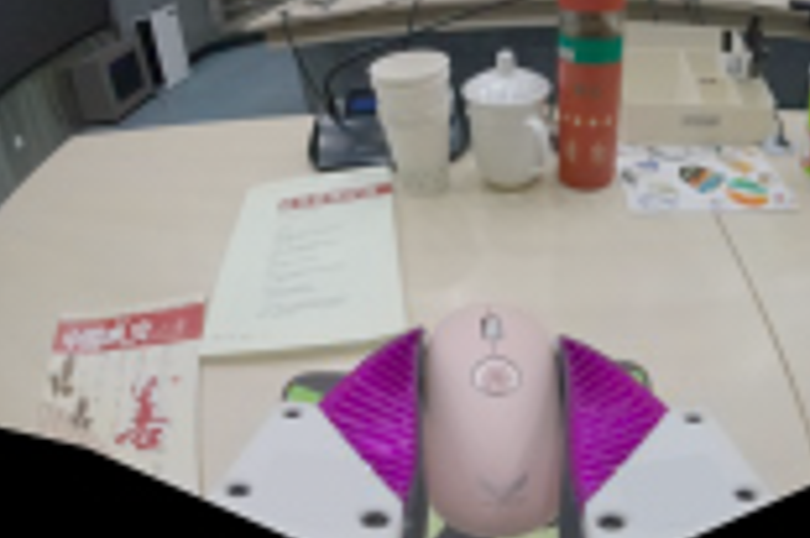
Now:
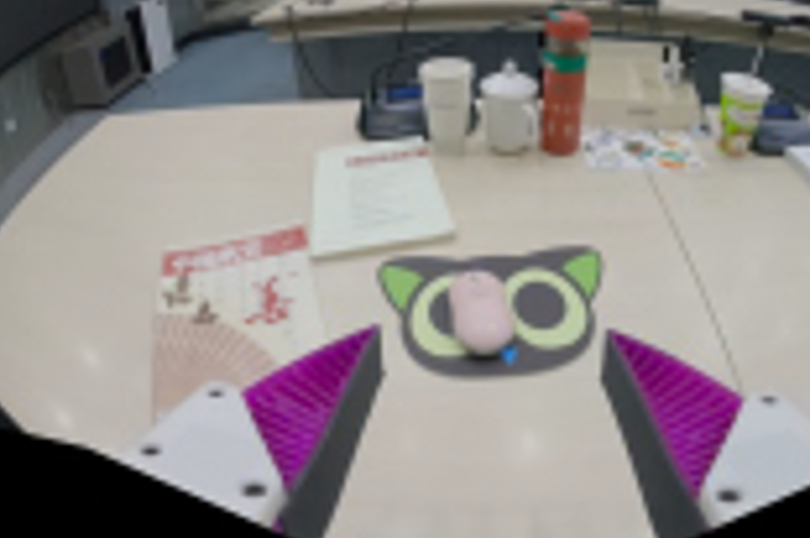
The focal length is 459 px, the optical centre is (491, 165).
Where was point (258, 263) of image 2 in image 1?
[142, 355]
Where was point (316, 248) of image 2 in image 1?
[206, 342]
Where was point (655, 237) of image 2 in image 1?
[735, 332]
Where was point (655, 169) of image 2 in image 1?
[725, 207]
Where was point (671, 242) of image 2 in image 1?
[759, 340]
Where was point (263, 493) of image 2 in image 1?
out of view
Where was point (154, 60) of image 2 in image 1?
[165, 71]
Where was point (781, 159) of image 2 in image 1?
out of view
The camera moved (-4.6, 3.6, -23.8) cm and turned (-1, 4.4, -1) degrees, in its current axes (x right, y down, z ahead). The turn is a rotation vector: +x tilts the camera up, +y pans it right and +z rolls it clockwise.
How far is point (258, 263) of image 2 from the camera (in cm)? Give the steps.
Same point in image 1: (142, 355)
Lens distortion: too large to triangulate
Estimated depth ≈ 50.2 cm
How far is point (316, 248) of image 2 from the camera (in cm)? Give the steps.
Same point in image 1: (206, 342)
Lens distortion: too large to triangulate
Estimated depth ≈ 52.3 cm
